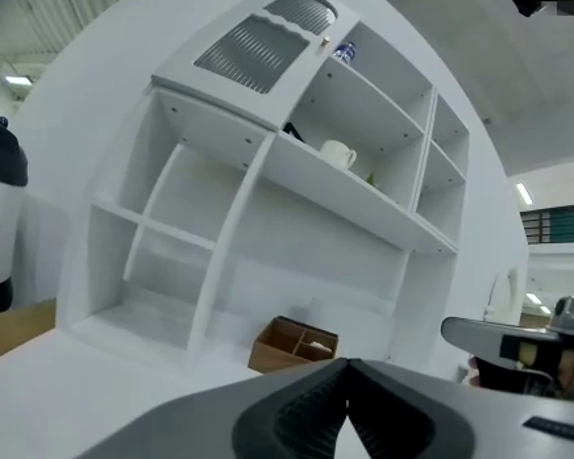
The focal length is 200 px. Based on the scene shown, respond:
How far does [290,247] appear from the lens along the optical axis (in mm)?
671

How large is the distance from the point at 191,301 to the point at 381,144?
0.84 m

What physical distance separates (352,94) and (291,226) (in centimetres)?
46.8

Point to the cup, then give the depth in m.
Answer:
[336,154], 0.489 m

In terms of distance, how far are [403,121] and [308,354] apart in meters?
0.75

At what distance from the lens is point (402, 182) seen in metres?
0.56

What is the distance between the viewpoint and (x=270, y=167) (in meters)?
0.57

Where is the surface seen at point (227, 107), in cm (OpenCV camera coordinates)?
(-12.6, -24.1, 38.4)

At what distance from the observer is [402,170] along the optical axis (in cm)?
58.5

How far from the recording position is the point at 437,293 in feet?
1.78

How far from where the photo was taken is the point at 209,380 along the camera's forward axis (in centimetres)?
31.4

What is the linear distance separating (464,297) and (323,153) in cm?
110.0

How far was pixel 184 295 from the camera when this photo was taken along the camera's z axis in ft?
1.87

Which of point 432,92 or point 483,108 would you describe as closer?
point 432,92

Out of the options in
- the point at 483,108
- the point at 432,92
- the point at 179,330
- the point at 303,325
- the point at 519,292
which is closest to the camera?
the point at 179,330

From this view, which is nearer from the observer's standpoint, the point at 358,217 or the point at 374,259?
the point at 358,217

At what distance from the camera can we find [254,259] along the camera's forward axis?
64.3 centimetres

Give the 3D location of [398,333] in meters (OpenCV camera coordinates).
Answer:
(0.431, 0.414, 0.634)
